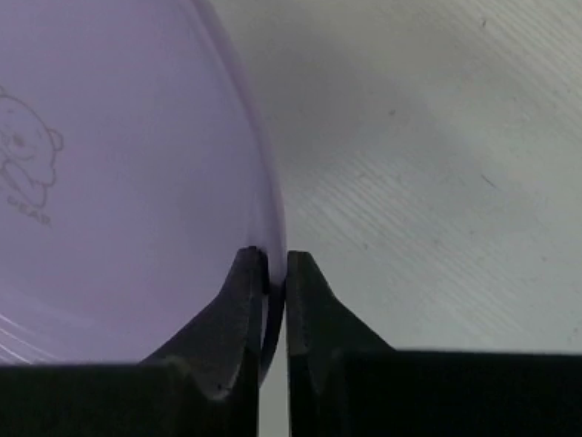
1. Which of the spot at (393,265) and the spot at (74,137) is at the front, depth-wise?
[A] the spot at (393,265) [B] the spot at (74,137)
B
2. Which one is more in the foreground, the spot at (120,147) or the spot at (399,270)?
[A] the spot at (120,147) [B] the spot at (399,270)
A
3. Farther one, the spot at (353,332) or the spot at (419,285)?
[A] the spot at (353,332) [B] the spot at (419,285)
B
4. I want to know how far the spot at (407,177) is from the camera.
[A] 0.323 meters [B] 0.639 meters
A
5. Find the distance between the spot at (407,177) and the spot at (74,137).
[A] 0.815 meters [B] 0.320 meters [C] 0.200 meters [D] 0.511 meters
C
